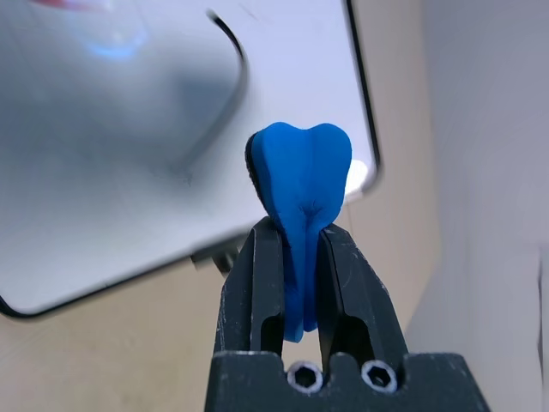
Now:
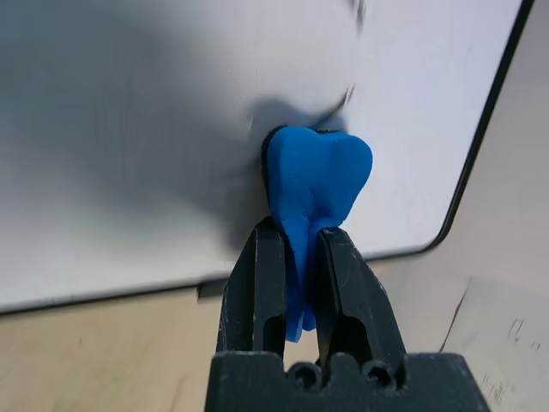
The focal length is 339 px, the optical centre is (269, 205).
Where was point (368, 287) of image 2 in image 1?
on the gripper
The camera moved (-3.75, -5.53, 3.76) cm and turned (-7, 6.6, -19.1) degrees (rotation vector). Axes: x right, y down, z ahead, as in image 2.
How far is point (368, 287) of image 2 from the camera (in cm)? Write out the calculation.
In image 1: it moves with the camera, so can't triangulate
Depth by eye ~ 8.9 cm
